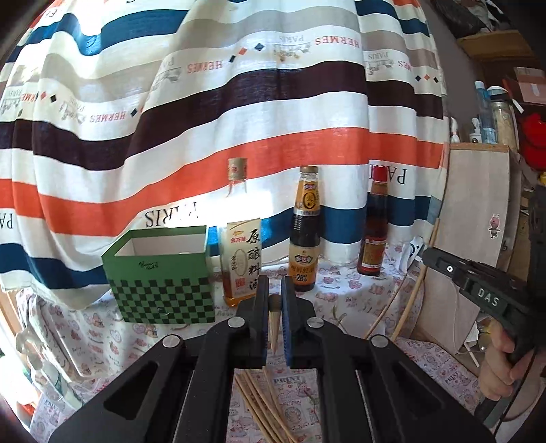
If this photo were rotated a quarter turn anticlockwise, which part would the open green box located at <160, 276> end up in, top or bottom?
Bottom.
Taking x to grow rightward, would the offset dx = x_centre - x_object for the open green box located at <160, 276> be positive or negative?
Positive.
